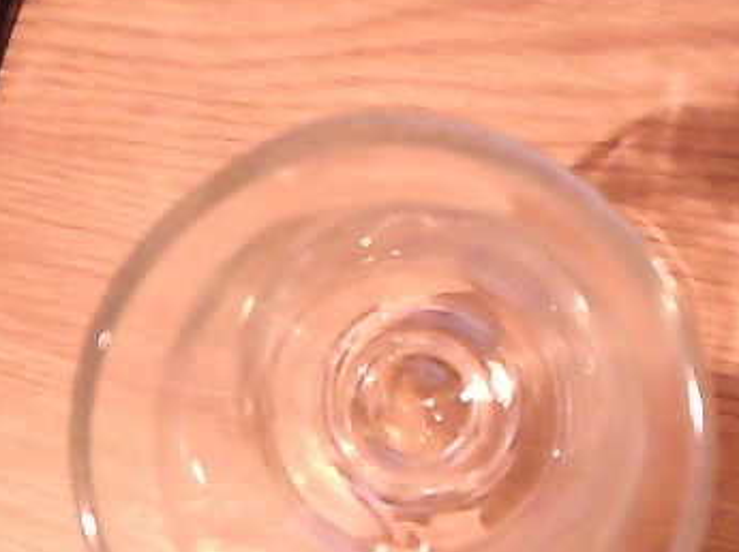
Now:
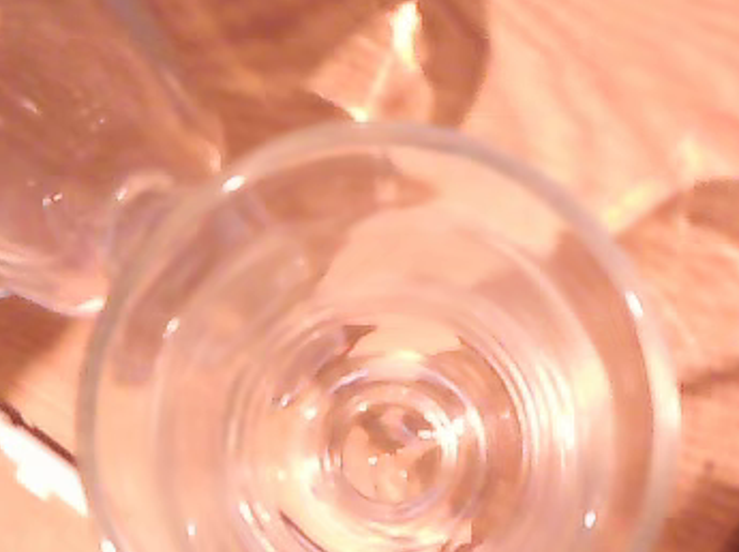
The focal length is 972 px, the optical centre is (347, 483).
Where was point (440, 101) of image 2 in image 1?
out of view
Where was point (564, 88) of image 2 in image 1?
out of view
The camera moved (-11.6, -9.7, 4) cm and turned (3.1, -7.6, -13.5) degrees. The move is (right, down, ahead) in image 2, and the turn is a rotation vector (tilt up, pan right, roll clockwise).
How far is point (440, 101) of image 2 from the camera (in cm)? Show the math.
Match in image 1: out of view, so can't triangulate
Estimated depth ≈ 21.8 cm
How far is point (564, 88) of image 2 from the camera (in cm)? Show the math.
Match in image 1: out of view, so can't triangulate
Estimated depth ≈ 20.8 cm
